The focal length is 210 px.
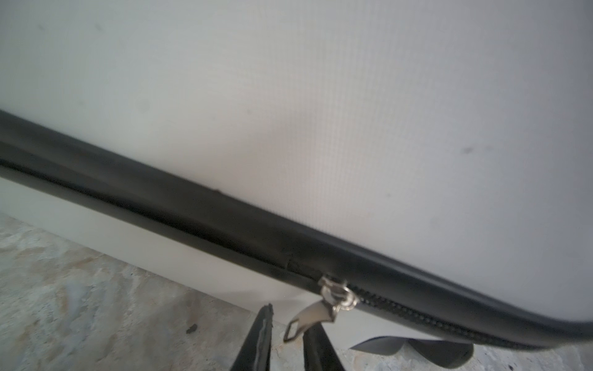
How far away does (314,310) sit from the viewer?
0.084 m

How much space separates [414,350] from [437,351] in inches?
0.78

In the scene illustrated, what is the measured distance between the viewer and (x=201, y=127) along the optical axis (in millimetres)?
48

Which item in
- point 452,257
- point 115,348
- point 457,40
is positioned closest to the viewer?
point 457,40

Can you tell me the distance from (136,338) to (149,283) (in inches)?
1.36

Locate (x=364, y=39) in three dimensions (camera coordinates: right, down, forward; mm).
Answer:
(12, -24, 34)

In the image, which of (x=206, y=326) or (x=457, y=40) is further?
(x=206, y=326)

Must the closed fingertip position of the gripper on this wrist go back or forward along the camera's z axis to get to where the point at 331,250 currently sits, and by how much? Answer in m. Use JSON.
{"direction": "back", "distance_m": 0.036}

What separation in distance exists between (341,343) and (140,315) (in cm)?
13.9

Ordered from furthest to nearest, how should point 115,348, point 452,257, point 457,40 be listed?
point 115,348
point 452,257
point 457,40

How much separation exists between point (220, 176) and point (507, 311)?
83mm

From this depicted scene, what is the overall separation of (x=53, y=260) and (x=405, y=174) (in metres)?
0.244

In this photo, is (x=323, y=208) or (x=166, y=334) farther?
(x=166, y=334)

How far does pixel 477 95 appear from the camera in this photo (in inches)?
1.33

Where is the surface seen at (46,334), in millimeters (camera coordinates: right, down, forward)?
(-155, 83, 132)

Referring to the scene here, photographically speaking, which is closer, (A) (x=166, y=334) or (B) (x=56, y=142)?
(B) (x=56, y=142)

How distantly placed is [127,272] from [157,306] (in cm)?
3.9

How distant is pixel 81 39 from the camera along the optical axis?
0.044 metres

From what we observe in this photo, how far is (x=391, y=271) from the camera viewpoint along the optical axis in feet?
0.185

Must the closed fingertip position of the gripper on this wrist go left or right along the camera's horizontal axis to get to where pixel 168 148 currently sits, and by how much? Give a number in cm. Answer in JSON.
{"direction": "left", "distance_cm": 3.0}

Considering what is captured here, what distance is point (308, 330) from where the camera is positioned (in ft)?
0.253

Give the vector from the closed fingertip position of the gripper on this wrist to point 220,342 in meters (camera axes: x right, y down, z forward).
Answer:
(-0.046, 0.043, 0.049)

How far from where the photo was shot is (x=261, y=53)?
37 mm

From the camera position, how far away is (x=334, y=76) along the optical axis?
0.121ft

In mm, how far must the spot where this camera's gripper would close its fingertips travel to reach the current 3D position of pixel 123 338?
122

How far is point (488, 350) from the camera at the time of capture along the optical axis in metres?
0.168

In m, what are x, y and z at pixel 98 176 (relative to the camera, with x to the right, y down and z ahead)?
(-0.057, -0.005, 0.062)
